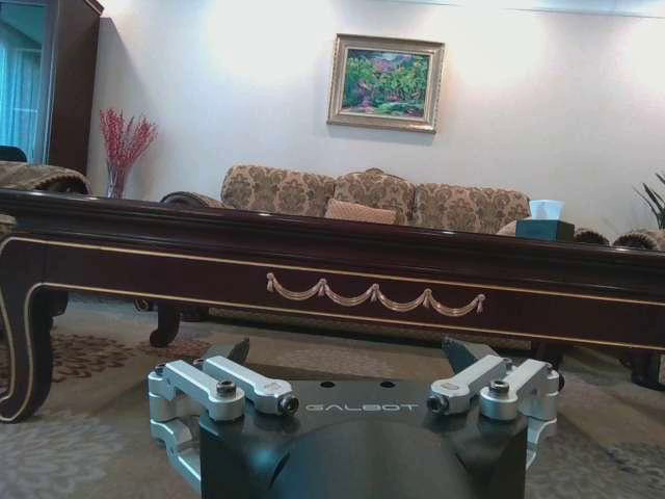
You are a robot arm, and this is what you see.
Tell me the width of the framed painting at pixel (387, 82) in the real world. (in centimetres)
Something like 80 centimetres.
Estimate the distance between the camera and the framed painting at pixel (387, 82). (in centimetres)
Depth: 297 centimetres.
